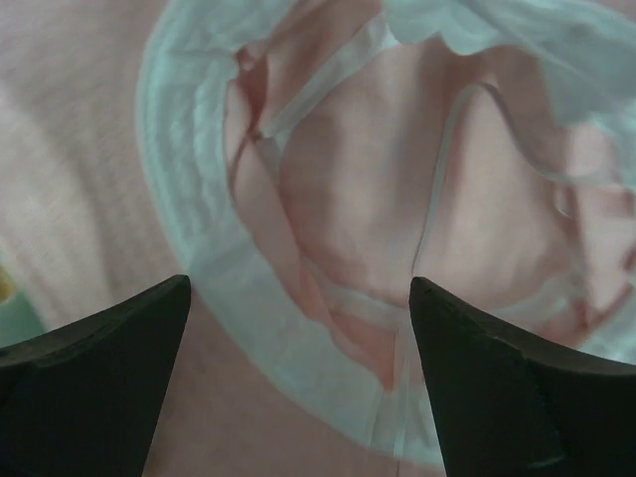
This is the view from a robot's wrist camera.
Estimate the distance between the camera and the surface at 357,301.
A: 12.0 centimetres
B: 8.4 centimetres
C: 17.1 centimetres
C

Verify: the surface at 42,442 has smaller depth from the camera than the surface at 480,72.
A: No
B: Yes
B

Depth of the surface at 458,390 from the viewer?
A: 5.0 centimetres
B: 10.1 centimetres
B

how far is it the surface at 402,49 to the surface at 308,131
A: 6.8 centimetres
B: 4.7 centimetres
B

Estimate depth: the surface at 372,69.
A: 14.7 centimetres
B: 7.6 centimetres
A

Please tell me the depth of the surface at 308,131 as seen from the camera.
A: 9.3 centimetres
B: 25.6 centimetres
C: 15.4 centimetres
C

